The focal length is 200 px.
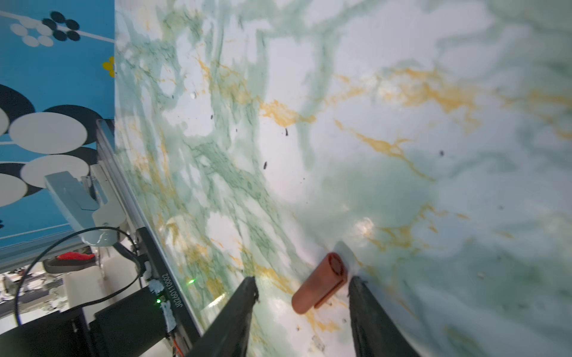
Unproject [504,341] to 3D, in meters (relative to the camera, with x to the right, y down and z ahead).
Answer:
(0.068, 0.053, 0.067)

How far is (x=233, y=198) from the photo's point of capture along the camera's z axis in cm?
14.4

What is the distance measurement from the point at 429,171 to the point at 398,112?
2.3cm

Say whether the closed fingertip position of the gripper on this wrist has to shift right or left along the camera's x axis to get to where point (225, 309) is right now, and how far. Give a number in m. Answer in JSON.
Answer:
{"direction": "left", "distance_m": 0.025}

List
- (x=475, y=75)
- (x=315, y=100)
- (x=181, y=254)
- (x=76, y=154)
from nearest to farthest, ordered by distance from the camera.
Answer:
(x=475, y=75), (x=315, y=100), (x=181, y=254), (x=76, y=154)

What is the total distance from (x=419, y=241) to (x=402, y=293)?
2.4 cm

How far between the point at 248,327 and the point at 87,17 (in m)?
0.41

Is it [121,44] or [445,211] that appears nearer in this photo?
[445,211]

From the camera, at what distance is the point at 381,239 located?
0.09 metres

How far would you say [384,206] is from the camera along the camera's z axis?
0.271ft

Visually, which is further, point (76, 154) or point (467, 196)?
point (76, 154)

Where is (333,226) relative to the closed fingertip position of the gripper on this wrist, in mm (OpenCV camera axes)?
(16, -26, 4)

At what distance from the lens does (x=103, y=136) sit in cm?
33.8

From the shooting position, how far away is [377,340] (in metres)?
0.06

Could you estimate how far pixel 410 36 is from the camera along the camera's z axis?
68 millimetres

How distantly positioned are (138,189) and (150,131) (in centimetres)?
10.8

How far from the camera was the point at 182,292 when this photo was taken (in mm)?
240

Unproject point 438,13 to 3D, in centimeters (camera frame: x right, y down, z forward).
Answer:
(4.3, -4.8, 6.3)

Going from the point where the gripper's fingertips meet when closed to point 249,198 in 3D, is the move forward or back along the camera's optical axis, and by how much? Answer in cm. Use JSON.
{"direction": "forward", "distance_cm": 3.9}

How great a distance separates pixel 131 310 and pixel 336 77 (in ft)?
1.00

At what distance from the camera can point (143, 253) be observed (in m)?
0.27

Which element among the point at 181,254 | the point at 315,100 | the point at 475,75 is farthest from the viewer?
the point at 181,254

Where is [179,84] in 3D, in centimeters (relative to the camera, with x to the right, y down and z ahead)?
(-10.1, -6.9, 16.3)

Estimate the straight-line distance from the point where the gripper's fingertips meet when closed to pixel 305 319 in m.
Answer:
0.04

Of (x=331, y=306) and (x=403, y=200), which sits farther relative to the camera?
(x=331, y=306)

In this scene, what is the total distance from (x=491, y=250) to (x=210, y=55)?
17.2 centimetres

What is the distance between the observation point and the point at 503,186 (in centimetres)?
6.1
